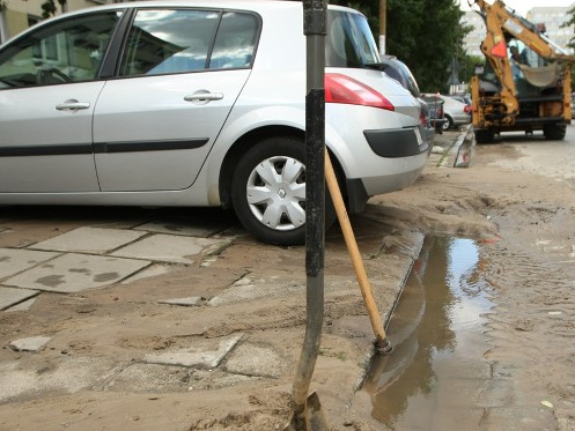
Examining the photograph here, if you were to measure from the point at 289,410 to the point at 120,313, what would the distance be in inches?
62.8

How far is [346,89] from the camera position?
16.2 feet

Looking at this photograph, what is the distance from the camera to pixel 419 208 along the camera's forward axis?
23.3 ft

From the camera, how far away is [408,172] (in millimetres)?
5286

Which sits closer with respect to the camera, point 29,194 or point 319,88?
point 319,88

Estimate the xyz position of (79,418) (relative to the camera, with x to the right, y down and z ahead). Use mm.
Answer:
(-786, 776, 2645)

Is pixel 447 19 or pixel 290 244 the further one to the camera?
pixel 447 19

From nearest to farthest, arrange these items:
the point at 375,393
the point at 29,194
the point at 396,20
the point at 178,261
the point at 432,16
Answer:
the point at 375,393 → the point at 178,261 → the point at 29,194 → the point at 396,20 → the point at 432,16

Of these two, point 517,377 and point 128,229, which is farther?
point 128,229

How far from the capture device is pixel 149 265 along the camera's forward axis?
15.5 ft

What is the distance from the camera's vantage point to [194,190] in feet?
17.4

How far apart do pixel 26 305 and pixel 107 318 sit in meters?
0.56

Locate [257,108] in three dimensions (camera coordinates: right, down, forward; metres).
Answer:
(-0.21, -0.78, 5.01)

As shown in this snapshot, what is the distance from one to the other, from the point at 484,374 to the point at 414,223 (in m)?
3.34

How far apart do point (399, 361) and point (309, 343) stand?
1087mm

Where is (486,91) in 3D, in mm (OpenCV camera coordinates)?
(5539, -3447, 18629)

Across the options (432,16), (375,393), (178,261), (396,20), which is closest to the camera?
(375,393)

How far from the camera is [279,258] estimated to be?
15.9 feet

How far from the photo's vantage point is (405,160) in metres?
5.19

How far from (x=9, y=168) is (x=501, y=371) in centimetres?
427

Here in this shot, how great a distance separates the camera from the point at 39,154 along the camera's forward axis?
557 cm

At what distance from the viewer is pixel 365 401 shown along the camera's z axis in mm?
2888

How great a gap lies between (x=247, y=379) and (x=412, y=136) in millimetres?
2894
